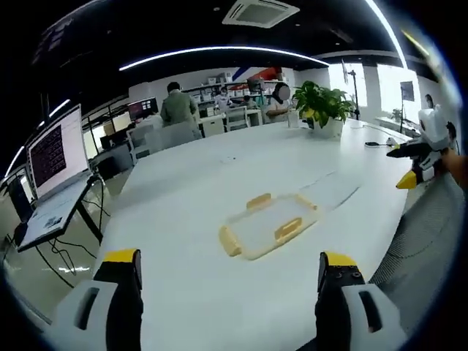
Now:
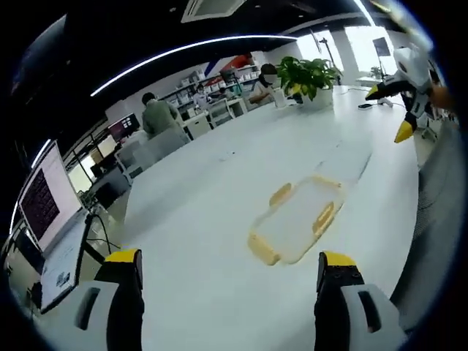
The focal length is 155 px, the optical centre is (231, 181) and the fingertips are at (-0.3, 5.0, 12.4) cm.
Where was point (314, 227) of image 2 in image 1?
[277, 234]
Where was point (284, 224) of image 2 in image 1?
[254, 227]
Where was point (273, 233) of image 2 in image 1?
[242, 231]
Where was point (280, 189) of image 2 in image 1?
[259, 196]
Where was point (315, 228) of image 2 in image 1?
[278, 235]
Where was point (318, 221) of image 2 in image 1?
[281, 230]
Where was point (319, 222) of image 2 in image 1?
[282, 231]
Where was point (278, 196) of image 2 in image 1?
[256, 202]
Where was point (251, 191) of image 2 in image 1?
[237, 193]
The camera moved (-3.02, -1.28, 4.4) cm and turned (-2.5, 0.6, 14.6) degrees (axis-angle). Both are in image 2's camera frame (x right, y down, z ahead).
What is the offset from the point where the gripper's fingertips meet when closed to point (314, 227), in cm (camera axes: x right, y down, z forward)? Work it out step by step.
Same point in image 1: (277, 234)
Lens distortion: too large to triangulate
Depth by eye ≈ 19.5 cm
Right of the camera ≈ 12.1 cm
Down from the camera ≈ 6.8 cm
Offset = (right, down, depth) - fingertips = (12.1, 6.8, 19.5) - (-0.3, 5.0, 12.4) = (12.4, 1.8, 7.1) cm
Would the fingertips close on that exact spot? no
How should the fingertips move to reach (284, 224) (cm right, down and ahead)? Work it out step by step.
Same point in image 1: (254, 227)
Lens distortion: too large to triangulate
Depth by eye ≈ 25.1 cm
Right of the camera ≈ 9.3 cm
Down from the camera ≈ 7.6 cm
Offset = (right, down, depth) - fingertips = (9.3, 7.6, 25.1) - (-0.3, 5.0, 12.4) = (9.6, 2.6, 12.7) cm
Would the fingertips close on that exact spot? no
